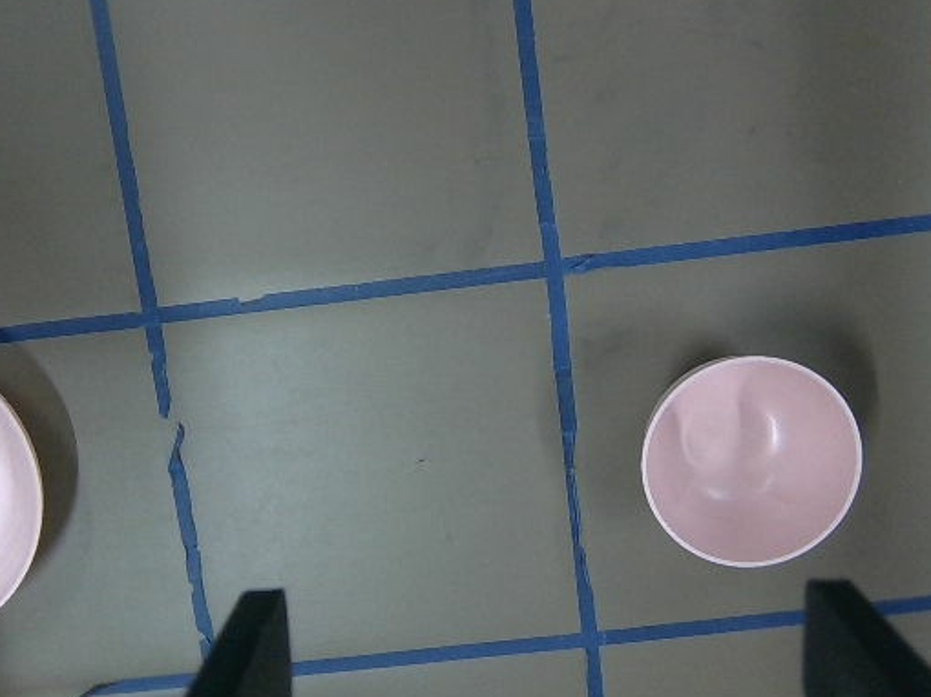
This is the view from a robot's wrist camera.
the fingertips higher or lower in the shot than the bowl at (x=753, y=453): lower
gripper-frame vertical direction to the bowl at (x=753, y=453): down
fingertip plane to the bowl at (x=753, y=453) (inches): 13.9
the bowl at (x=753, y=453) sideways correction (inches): 6.0 to the right
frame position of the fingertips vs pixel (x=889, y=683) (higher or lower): higher
